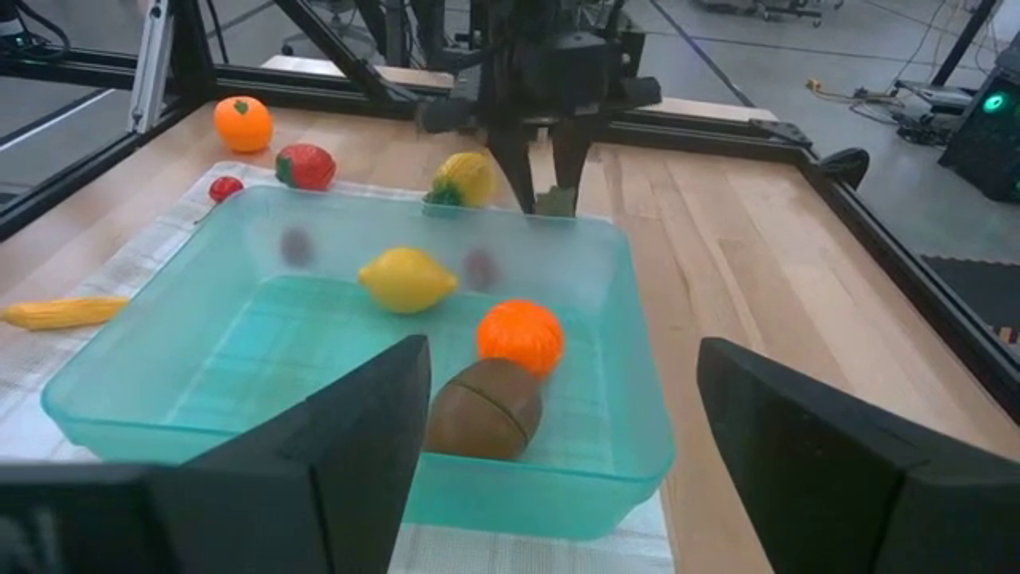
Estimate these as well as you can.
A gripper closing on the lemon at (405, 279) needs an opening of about 45 mm.
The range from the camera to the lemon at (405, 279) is 328 mm.
